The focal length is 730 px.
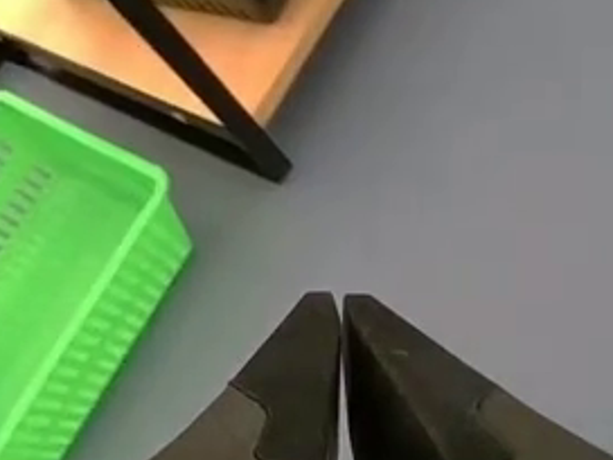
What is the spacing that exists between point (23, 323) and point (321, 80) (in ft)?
0.595

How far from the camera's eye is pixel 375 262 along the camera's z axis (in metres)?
0.300

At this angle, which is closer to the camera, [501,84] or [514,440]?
[514,440]

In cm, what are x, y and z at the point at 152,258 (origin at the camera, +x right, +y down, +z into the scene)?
(-6.4, 1.1, 29.6)

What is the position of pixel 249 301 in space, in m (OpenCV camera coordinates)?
(-0.025, 0.030, 0.310)

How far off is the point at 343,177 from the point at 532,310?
0.316 feet

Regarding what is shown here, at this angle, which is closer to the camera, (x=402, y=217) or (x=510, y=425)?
(x=510, y=425)

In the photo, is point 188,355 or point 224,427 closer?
point 224,427

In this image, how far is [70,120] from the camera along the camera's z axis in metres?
0.388

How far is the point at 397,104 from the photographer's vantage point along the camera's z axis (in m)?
0.324

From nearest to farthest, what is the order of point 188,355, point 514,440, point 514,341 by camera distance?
point 514,440
point 514,341
point 188,355

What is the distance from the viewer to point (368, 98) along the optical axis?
330mm

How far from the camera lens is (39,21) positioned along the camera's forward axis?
1.153ft

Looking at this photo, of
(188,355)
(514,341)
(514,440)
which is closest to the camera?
(514,440)

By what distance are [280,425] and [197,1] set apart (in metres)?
0.256

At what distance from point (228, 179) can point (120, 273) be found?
0.261 feet

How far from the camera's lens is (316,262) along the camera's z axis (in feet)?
1.009

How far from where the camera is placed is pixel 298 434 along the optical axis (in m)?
0.066

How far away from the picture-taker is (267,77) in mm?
295

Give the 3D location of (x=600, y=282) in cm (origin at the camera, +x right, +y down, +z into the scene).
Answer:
(10.6, 1.9, 27.1)

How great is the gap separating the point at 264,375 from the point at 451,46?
276mm

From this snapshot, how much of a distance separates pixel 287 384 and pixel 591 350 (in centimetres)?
21.5

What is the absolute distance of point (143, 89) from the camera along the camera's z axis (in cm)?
31.3
